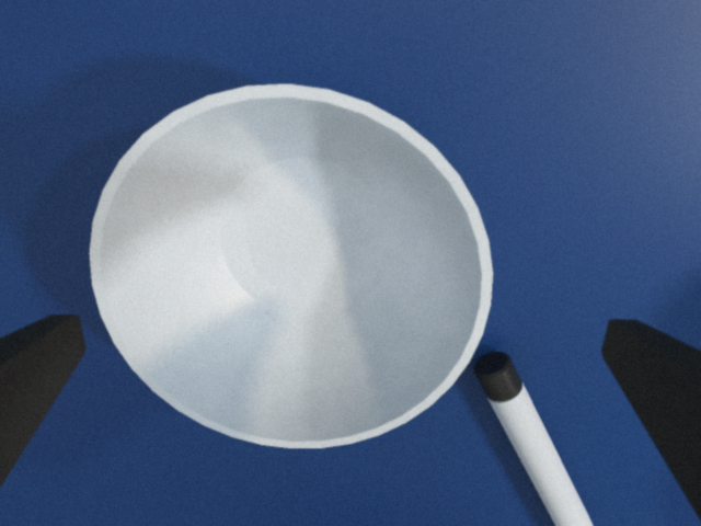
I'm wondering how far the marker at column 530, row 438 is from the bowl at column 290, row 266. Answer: 11.9 centimetres.
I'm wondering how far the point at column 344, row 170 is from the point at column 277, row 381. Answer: 8.1 centimetres.
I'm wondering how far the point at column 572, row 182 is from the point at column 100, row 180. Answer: 16.9 centimetres.
